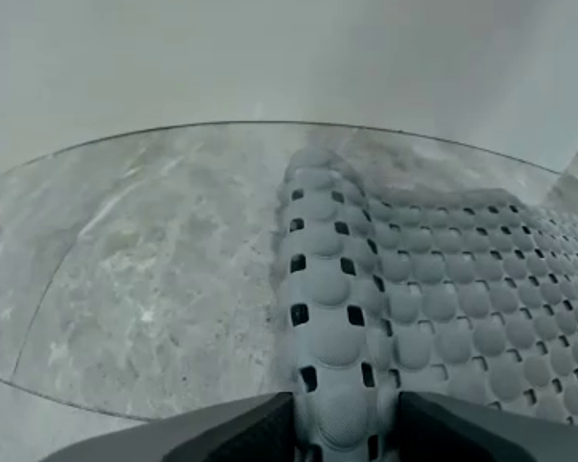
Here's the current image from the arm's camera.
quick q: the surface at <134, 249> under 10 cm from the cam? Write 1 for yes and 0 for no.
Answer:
0
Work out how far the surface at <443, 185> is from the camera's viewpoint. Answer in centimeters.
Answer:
21.7
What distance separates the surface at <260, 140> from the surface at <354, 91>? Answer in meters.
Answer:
0.138
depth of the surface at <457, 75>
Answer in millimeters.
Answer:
252
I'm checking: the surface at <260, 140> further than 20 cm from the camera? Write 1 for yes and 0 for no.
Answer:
1
